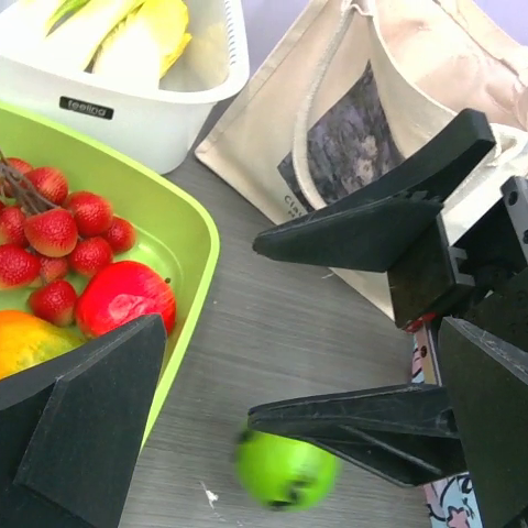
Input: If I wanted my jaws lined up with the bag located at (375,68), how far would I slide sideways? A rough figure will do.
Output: It comes to 6 cm to the right.
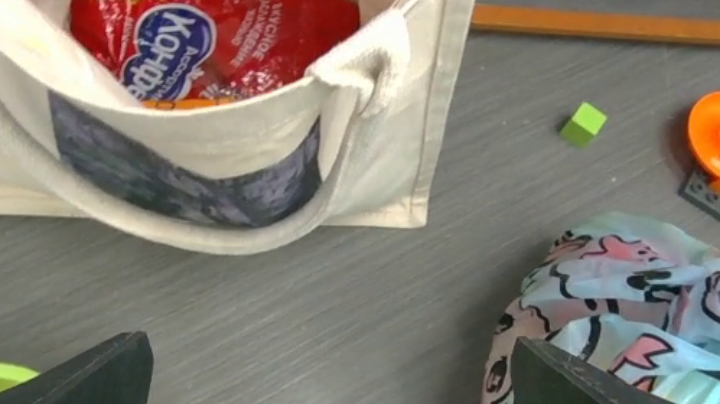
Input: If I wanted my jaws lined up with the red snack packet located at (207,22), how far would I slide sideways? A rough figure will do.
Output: It comes to 9 cm to the left.
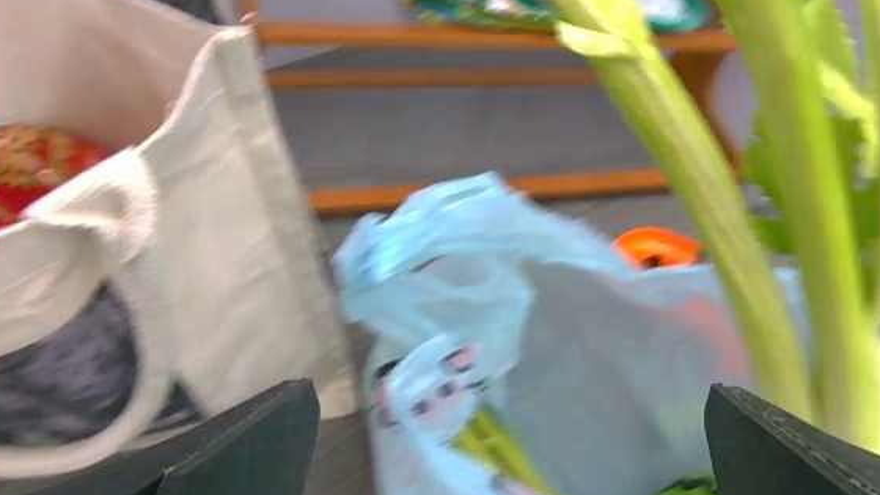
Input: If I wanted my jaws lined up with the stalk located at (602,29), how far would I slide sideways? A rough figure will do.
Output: It comes to 2 cm to the right.
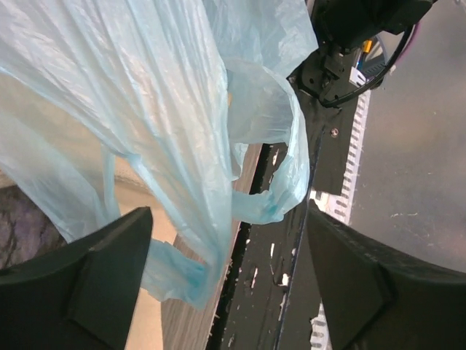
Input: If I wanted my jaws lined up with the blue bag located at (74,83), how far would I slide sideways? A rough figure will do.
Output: It comes to 6 cm to the left.
